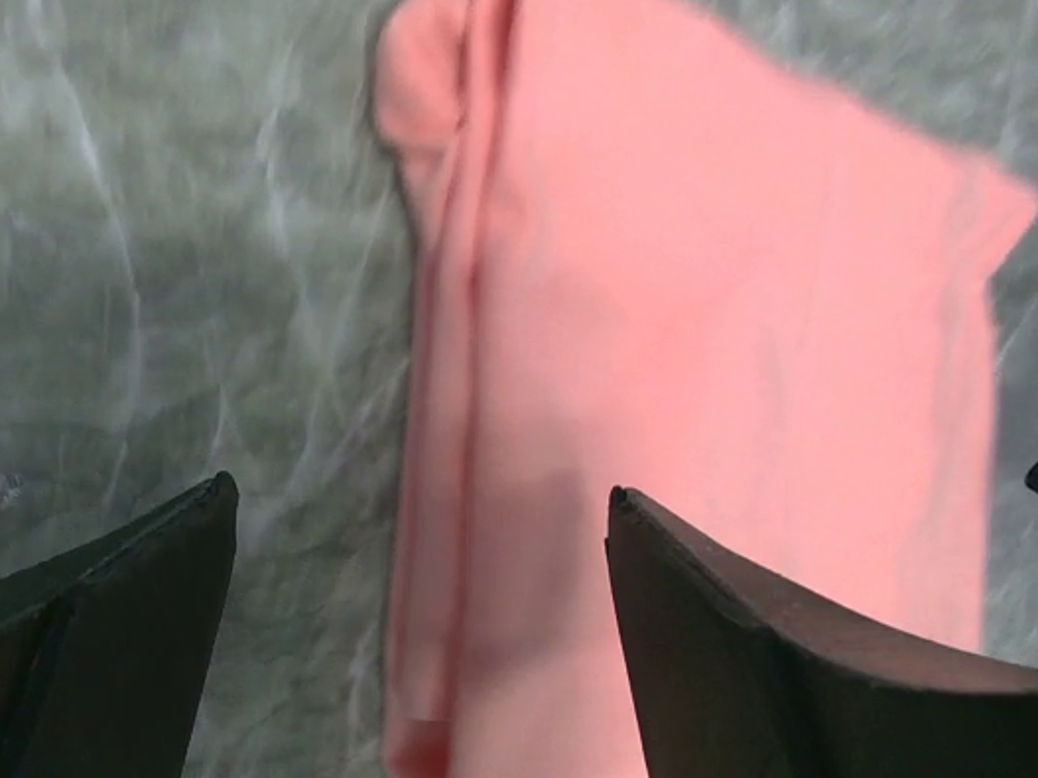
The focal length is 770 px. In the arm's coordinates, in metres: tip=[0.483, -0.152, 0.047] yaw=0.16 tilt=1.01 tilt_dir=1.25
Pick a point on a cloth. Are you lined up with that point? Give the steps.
Cloth: pixel (700, 286)
Where the gripper would land if lowered vertically: (346, 483)
Offset right in the image ~ 0.095 m
Offset up in the image ~ 0.048 m
Image right, in the arm's axes = (cos(yaw), sin(yaw)) = (cos(0.16), sin(0.16)) = (0.987, 0.159)
Image up, in the arm's axes = (-sin(yaw), cos(yaw)) = (-0.159, 0.987)
Move = offset right * image right + offset up * image up = 0.095 * (0.987, 0.159) + 0.048 * (-0.159, 0.987) = (0.086, 0.062) m
New position = tip + move = (0.483, -0.152) + (0.086, 0.062) = (0.569, -0.090) m
Distance to move = sqrt(0.086**2 + 0.062**2) = 0.106 m
Lined up (within 0.02 m)? 0.106 >= 0.02, so no
